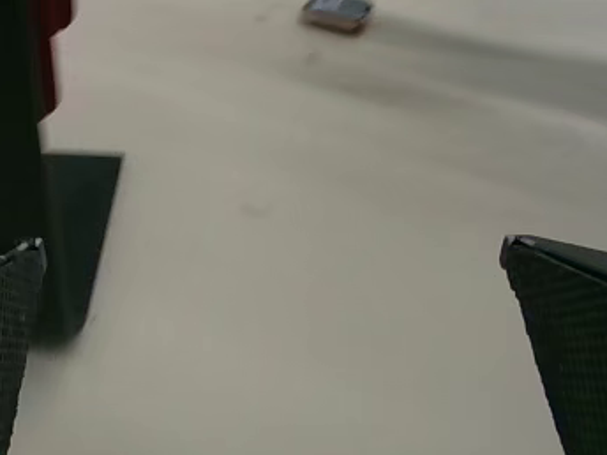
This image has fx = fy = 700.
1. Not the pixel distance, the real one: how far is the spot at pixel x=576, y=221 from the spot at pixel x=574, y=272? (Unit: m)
Looks like 0.239 m.
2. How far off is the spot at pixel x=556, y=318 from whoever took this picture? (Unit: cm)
It's roughly 9.1 cm from the lens.
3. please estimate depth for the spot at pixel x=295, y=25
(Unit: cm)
Approximately 41.6 cm.
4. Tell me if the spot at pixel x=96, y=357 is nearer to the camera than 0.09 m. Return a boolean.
False
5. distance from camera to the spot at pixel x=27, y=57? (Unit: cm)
14.6 cm or so.
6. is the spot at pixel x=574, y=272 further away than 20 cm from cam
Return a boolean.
False
